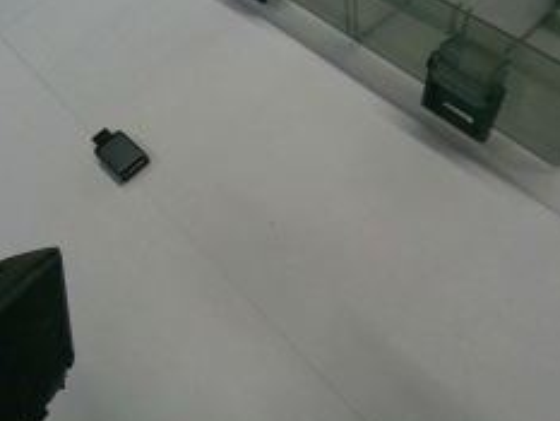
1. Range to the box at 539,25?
~0.207 m
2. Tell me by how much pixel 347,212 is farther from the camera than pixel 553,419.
~0.043 m
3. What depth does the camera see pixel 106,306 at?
~0.182 m
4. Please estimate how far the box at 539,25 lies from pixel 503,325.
~0.123 m
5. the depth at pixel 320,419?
~0.152 m
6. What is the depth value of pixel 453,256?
~0.170 m
